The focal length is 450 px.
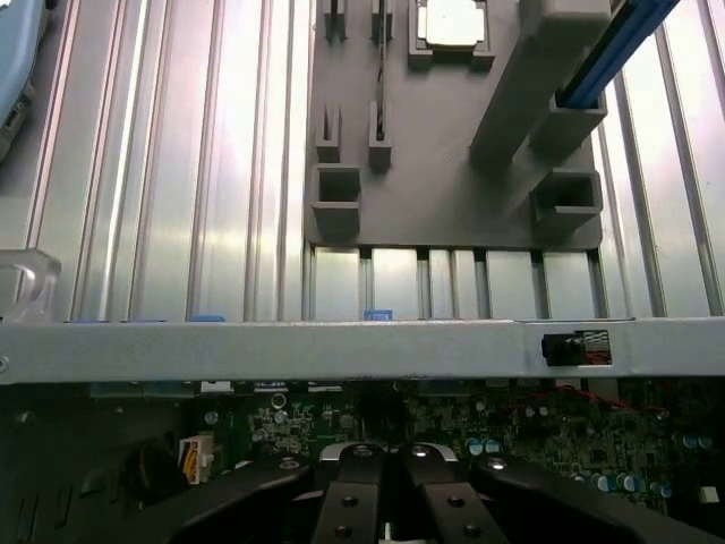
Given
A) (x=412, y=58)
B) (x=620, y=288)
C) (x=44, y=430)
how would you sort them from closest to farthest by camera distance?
(x=44, y=430)
(x=620, y=288)
(x=412, y=58)

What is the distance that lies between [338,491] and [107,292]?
27.7cm

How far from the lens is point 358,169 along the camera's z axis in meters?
0.28

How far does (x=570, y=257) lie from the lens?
0.31m

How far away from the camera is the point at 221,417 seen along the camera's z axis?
267 millimetres

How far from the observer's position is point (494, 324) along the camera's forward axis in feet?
0.42

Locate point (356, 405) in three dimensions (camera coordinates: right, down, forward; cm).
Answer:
(-0.3, 7.7, 26.9)

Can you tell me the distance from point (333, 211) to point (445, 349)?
16.8 centimetres

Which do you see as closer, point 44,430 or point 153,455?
point 44,430

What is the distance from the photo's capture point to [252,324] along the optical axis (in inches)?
5.10

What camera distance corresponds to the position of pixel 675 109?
0.34 metres

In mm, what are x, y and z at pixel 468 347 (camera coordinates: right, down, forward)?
(31, 20, 127)

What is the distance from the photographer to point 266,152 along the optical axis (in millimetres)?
333

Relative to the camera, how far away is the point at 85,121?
34.0 cm

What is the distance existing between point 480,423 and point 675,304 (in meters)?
0.16

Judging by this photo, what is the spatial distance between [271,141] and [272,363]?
0.25m

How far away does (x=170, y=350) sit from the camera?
5.02 inches

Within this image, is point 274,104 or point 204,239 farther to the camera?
point 274,104

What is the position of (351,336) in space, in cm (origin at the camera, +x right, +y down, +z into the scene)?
(-0.3, 1.7, 12.8)

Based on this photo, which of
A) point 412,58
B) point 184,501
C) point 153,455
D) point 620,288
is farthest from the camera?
point 412,58

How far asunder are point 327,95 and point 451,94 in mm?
93

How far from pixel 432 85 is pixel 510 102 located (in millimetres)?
105

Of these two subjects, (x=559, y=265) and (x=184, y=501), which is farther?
(x=559, y=265)
